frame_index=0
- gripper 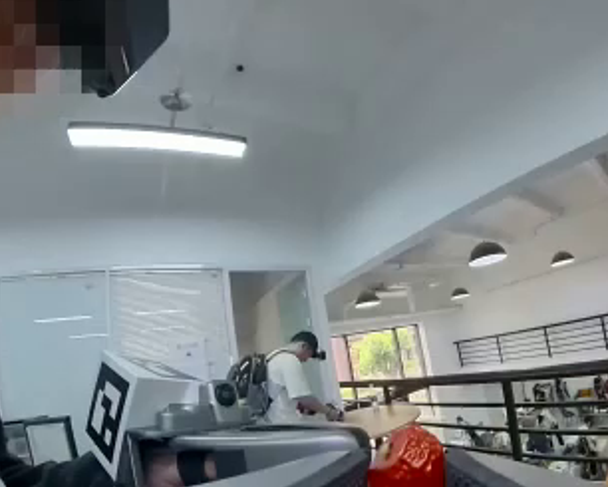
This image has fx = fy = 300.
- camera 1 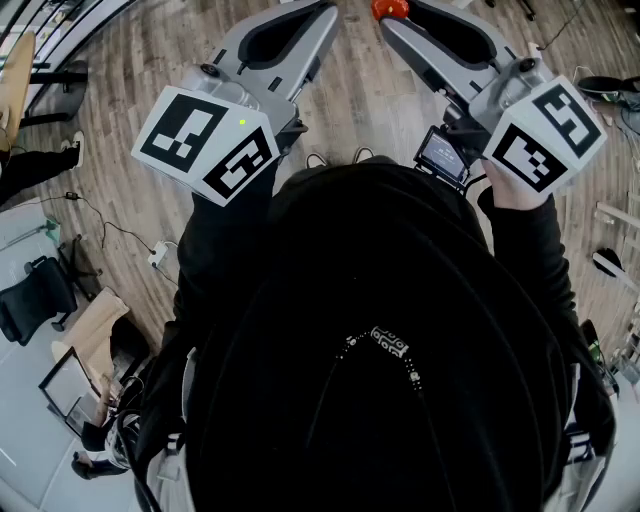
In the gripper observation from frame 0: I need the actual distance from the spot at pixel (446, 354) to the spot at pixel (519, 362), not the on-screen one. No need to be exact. Looks like 1.9 meters.
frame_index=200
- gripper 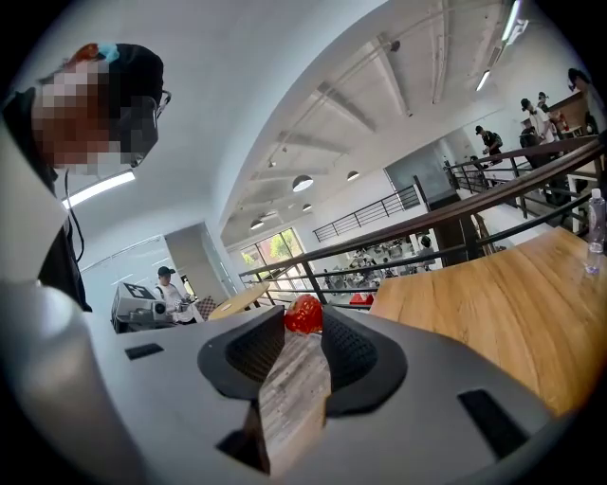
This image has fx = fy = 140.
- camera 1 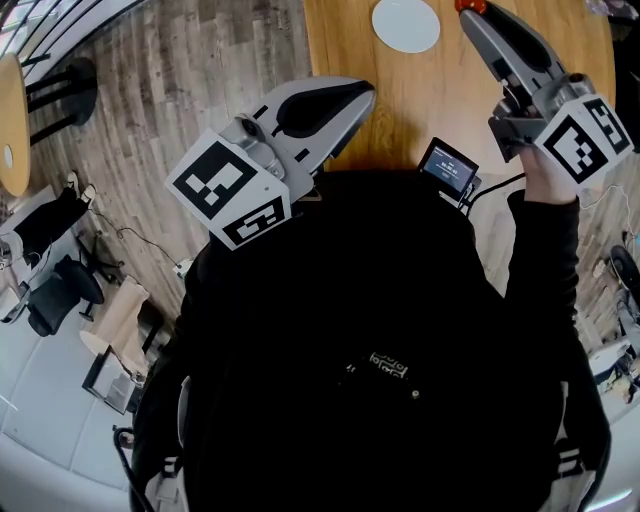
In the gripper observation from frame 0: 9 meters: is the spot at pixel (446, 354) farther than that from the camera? No.
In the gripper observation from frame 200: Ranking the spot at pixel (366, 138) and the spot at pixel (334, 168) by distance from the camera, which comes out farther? Farther: the spot at pixel (334, 168)
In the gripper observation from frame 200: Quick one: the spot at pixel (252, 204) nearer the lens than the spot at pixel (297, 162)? No.
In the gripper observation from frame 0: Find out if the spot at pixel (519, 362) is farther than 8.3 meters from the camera No.
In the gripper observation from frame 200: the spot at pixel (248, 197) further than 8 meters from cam No.
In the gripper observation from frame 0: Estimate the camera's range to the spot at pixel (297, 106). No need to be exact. About 2.5 meters.
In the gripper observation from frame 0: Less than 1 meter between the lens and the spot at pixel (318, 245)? No.
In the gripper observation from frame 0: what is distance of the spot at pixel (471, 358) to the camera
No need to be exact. 6.2 meters from the camera.
